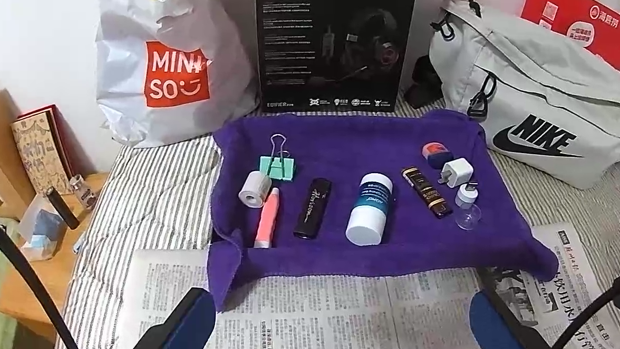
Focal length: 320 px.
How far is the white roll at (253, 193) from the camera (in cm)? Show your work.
Physical size ≈ 4.1 cm
Opposite edges: (247, 206), (264, 173)
Size in pixels = sqrt((264 - 247)^2 + (206 - 173)^2) = 37 px
Distance from the camera = focal length * physical size / size in pixels = 320 * 4.1 / 37 = 35.5 cm
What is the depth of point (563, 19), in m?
0.372
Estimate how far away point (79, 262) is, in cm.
28.7
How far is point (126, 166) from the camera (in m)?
0.393
